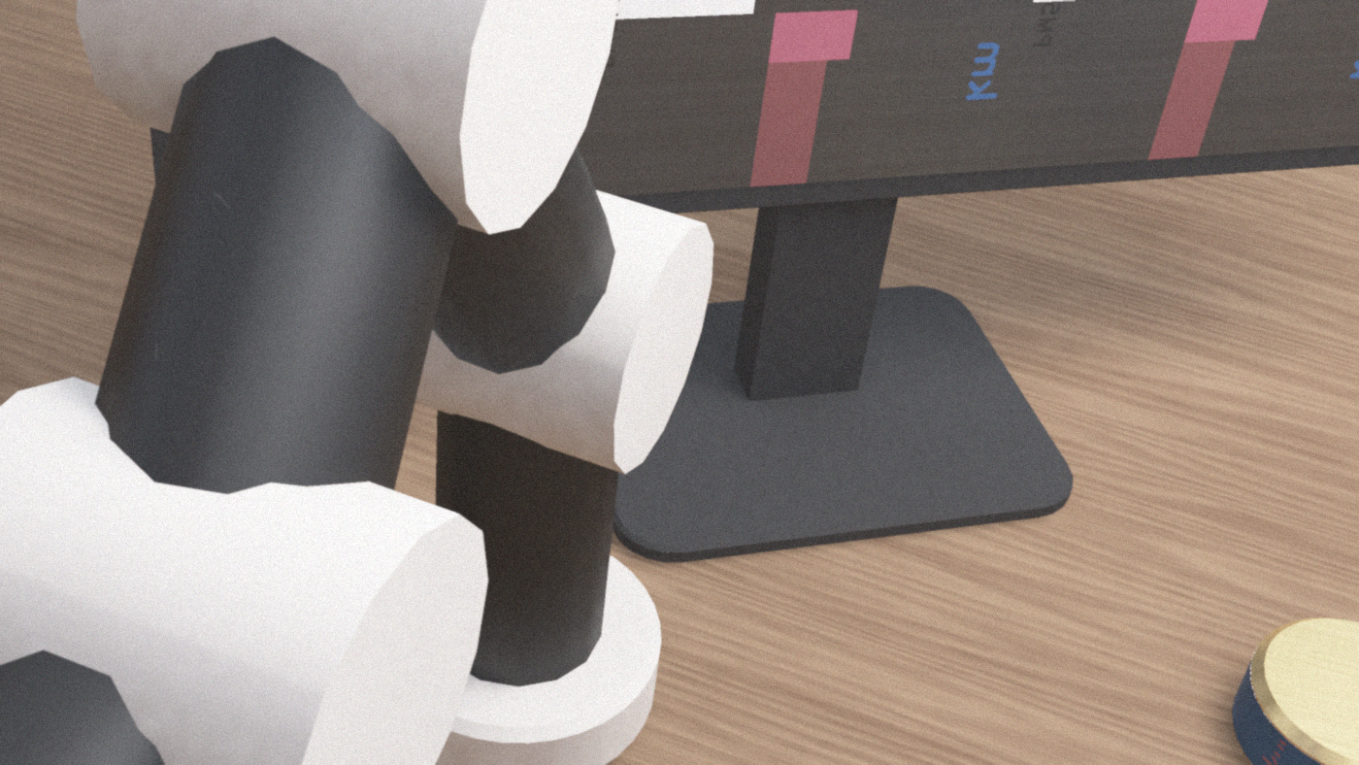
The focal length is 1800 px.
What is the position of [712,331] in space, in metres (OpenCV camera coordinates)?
(0.017, -0.025, 0.889)

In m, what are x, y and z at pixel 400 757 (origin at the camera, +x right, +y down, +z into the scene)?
(-0.059, 0.079, 0.380)

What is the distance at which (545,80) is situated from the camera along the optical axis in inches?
15.92

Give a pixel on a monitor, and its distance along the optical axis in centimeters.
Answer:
(828, 192), 77.0 centimeters

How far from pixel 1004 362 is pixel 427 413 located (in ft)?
0.96

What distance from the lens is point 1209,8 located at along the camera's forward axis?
76.2cm

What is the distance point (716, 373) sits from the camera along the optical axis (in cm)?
86.4

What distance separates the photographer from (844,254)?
0.81 meters

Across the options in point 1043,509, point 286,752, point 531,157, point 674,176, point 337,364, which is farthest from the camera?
point 1043,509

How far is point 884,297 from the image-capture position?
92.6cm

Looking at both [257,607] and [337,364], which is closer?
[257,607]

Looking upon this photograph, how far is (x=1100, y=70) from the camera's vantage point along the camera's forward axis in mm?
767

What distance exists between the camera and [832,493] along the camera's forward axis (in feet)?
2.64

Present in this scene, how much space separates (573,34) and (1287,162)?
1.705ft

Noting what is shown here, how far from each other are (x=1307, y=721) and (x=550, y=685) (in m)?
0.29

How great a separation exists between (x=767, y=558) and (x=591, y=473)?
7.43 inches

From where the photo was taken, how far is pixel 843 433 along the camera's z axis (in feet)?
2.75

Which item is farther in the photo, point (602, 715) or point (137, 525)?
point (602, 715)
